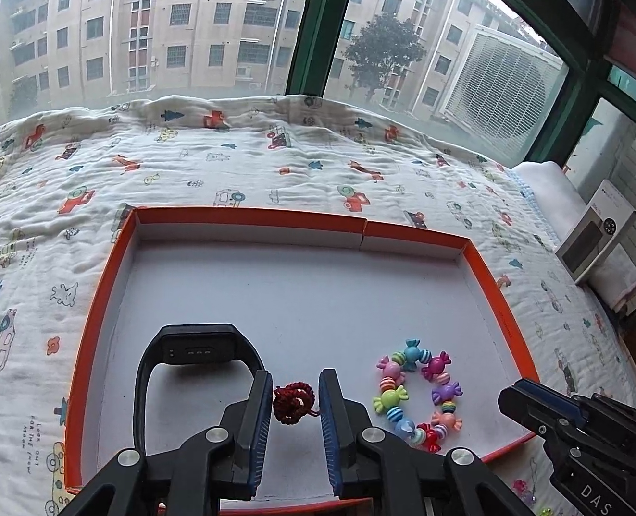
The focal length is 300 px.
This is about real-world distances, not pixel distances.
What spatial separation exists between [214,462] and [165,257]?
170 mm

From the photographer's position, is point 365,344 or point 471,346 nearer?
point 365,344

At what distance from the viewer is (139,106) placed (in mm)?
324

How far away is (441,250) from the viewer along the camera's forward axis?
0.271 metres

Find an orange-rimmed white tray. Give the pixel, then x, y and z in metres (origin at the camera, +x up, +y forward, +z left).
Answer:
[103,303], at (-0.023, 0.139, 0.126)

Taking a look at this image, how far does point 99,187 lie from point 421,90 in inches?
20.26

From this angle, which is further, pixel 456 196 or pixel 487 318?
pixel 456 196

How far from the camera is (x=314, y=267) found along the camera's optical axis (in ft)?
0.742

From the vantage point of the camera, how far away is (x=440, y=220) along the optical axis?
334mm

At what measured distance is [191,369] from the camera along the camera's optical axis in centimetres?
14.7

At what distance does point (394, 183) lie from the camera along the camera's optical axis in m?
0.365

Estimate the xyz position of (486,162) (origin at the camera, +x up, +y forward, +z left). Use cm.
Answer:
(20.9, 52.4, -35.1)

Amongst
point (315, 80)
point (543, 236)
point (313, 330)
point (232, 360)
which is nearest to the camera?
point (232, 360)

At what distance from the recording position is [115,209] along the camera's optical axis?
0.218 meters

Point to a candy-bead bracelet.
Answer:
[420, 394]

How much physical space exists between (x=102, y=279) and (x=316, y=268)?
151 millimetres

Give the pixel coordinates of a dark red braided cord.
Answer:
(293, 402)

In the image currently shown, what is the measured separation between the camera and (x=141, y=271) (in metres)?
0.184

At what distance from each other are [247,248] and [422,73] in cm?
45.3

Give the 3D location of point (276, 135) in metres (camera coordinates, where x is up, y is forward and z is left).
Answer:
(0.160, 0.357, 0.051)

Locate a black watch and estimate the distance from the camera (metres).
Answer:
(194, 351), 0.140 metres
